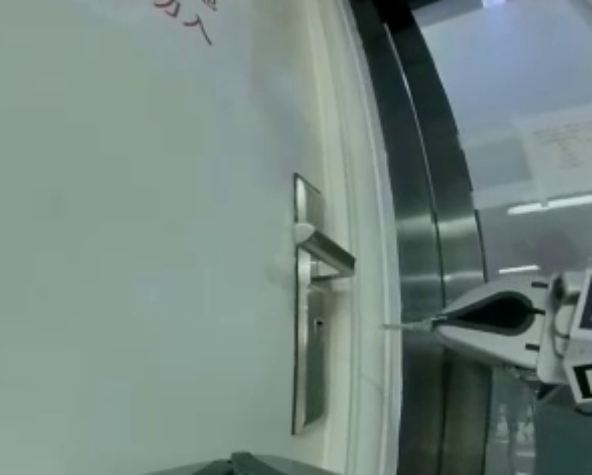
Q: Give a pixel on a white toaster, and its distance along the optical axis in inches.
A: I don't see a white toaster.
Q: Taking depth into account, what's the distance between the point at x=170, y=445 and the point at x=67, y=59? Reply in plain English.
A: Just about 12.2 inches.
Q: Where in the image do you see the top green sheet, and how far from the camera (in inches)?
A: I don't see any top green sheet in this image.
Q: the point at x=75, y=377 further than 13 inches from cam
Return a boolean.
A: False
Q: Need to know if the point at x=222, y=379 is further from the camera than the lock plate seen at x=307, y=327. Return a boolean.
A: False
